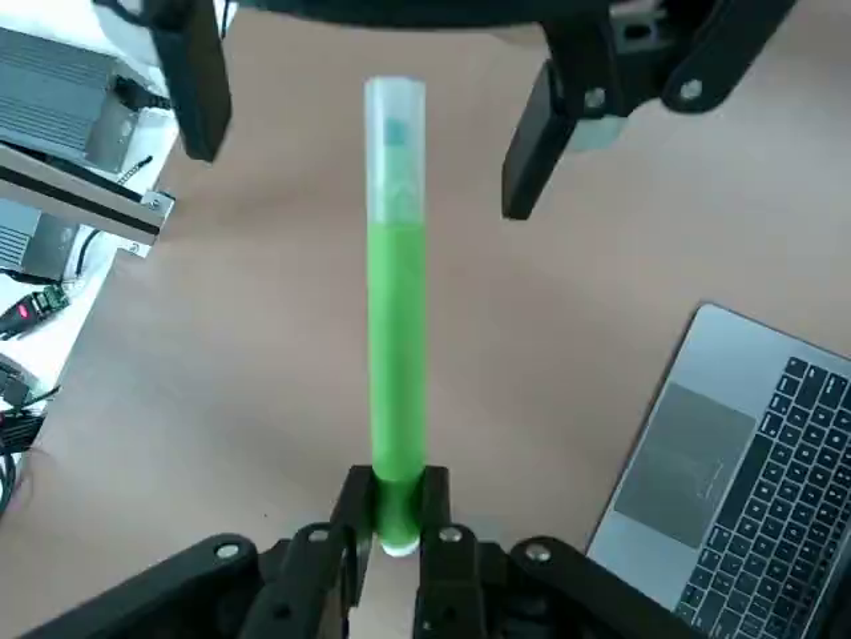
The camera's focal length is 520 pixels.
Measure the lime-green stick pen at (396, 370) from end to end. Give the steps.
True span ≈ 12.7 cm
Edge pixels: (394, 77), (398, 555)
Span in pixels = √((398 − 394)² + (555 − 77)²) = 478 px
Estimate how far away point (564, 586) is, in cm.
9.1
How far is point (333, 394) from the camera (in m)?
0.55
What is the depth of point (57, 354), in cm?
60.6
